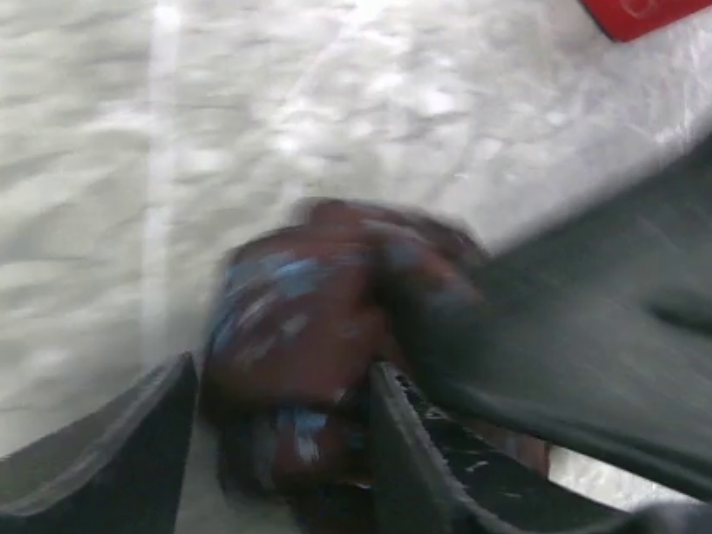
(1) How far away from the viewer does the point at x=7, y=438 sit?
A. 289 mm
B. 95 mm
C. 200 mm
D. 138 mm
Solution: D. 138 mm
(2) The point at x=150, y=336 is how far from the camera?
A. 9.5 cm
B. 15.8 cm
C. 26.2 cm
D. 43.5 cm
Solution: B. 15.8 cm
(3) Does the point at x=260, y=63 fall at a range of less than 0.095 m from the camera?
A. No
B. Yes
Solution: A. No
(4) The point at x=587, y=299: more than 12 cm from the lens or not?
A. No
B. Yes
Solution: A. No
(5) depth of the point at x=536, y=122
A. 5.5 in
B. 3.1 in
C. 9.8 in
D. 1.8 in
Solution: C. 9.8 in
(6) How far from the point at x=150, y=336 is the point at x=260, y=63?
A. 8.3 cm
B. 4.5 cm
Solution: A. 8.3 cm
